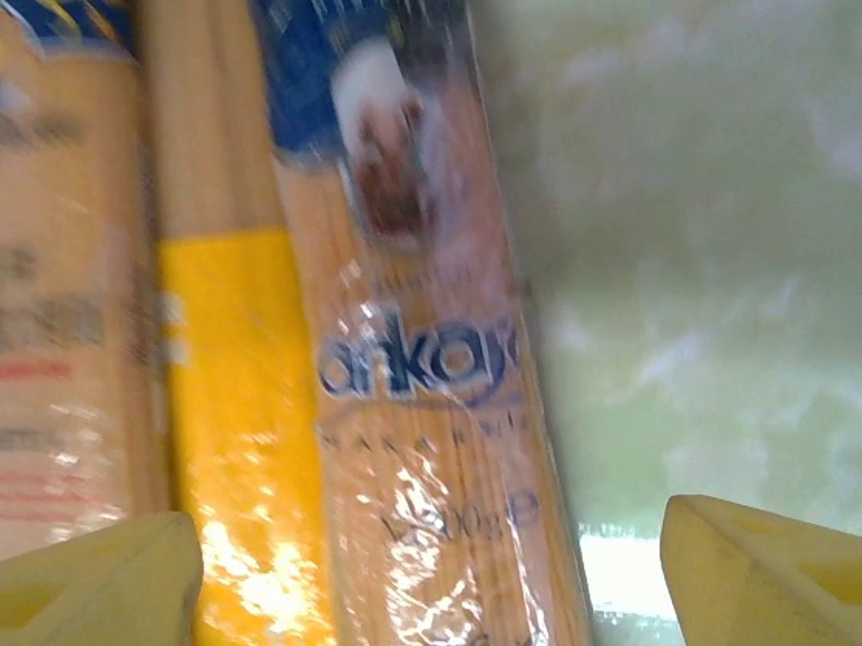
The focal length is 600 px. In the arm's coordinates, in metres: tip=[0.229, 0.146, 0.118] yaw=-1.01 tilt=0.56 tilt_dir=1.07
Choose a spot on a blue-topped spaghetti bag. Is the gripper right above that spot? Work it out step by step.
Blue-topped spaghetti bag: pixel (413, 435)
Where the gripper would land: (504, 444)
Offset right in the image ≈ -0.022 m
Offset up in the image ≈ 0.003 m
Image right, in the arm's axes = (cos(yaw), sin(yaw)) = (cos(-1.01), sin(-1.01)) = (0.532, -0.847)
Image up, in the arm's axes = (-sin(yaw), cos(yaw)) = (0.847, 0.532)
Move = offset right × image right + offset up × image up = -0.022 × (0.532, -0.847) + 0.003 × (0.847, 0.532) = (-0.009, 0.020) m
Goal = tip + move = (0.229, 0.146) + (-0.009, 0.020) = (0.220, 0.166) m
Distance to move = √((-0.009)² + 0.020²) = 0.022 m
Lined up (within 0.02 m)? 0.022 ≥ 0.02, so no
